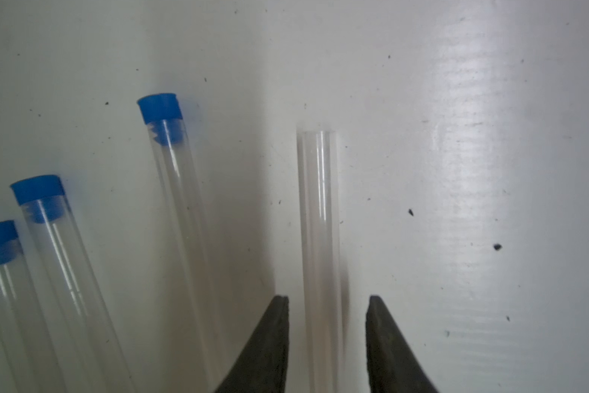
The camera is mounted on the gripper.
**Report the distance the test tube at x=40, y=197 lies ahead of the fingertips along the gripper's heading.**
4.4 centimeters.

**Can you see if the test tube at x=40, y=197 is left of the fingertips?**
yes

